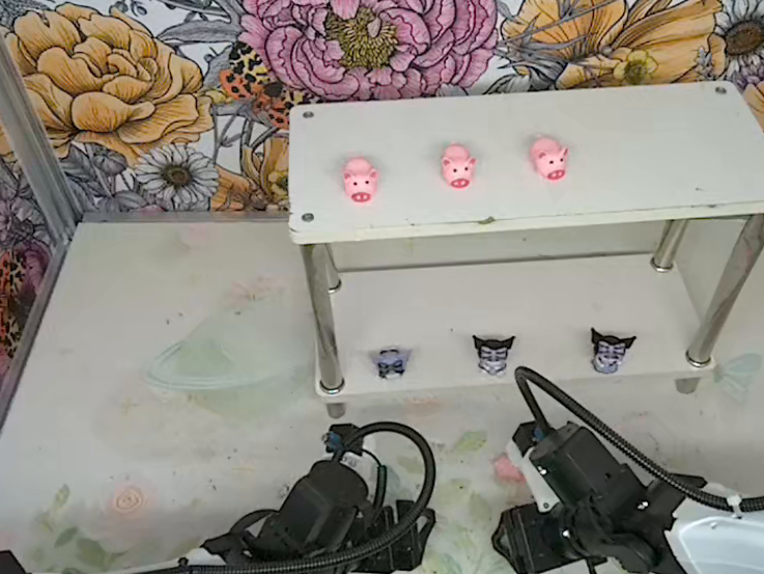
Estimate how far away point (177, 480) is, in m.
0.947
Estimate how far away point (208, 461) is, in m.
0.967
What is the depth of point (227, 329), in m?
1.101
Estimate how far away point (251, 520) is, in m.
0.701
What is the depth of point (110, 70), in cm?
106.1
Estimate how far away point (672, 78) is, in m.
1.092
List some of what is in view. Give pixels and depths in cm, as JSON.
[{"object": "black white kuromi toy", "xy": [492, 353], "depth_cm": 93.8}]
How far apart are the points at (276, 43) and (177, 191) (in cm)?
32.3
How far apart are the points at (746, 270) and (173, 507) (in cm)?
70.1
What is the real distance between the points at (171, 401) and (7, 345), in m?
0.274
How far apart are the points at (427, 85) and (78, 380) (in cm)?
61.2
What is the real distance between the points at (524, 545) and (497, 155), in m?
0.394
